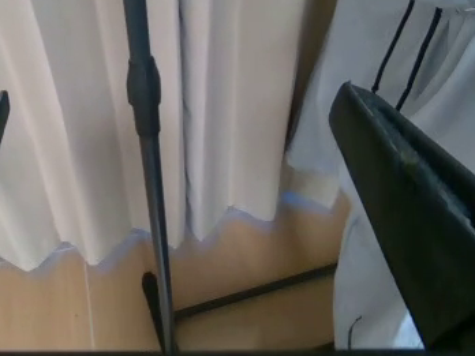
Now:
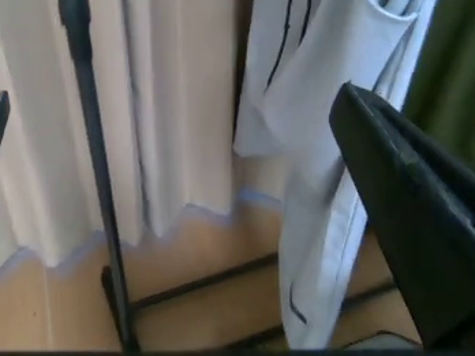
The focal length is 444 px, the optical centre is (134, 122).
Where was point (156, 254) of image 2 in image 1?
[196, 257]
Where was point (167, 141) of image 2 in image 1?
[216, 157]
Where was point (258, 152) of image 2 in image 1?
[316, 167]
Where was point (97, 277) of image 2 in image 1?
[138, 280]
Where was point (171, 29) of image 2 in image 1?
[229, 50]
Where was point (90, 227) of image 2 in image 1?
[130, 227]
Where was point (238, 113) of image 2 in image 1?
[292, 129]
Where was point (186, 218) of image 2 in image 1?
[228, 222]
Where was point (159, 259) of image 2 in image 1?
[200, 264]
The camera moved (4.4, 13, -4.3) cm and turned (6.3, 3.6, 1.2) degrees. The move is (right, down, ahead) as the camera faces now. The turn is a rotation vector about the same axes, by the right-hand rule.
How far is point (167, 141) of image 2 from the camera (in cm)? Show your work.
Match in image 1: (216, 157)
Lens distortion: small
With the camera's turn undone = (216, 157) rotated by (-6.3, -3.6, -1.2) degrees = (190, 205)
Shift in y = 205 − 141 = 64 px
Pixels from centre = 205 − 122 = 83 px
Depth = (focal length × move down − pixels from centre × move ahead) / shift = (444 × 13 − 83 × (-4.3)) / 64 = (5772 − (-356.9)) / 64 = 6128.9 / 64 = 95.8 cm
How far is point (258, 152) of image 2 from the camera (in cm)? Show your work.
Match in image 1: (316, 167)
Lens distortion: small
With the camera's turn undone = (316, 167) rotated by (-6.3, -3.6, -1.2) degrees = (288, 212)
Shift in y = 212 − 152 = 60 px
Pixels from centre = 212 − 122 = 90 px
Depth = (focal length × move down − pixels from centre × move ahead) / shift = (444 × 13 − 90 × (-4.3)) / 60 = (5772 − (-387)) / 60 = 6159 / 60 = 102.7 cm
